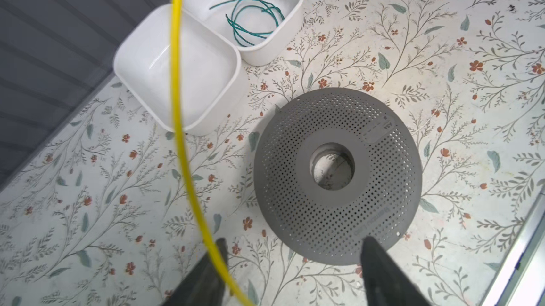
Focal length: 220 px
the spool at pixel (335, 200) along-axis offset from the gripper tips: 12.5 centimeters
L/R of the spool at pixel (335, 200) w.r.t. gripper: right
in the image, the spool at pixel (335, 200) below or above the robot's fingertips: above
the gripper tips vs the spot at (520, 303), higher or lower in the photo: higher
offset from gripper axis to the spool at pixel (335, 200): 5.0 centimeters right, 9.5 centimeters down
